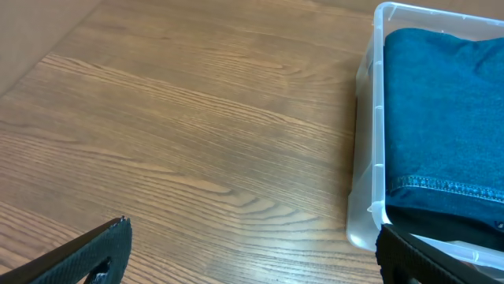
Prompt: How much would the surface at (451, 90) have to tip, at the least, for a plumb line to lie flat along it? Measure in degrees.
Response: 85

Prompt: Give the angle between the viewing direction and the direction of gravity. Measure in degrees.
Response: 31

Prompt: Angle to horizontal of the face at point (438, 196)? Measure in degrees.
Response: 80

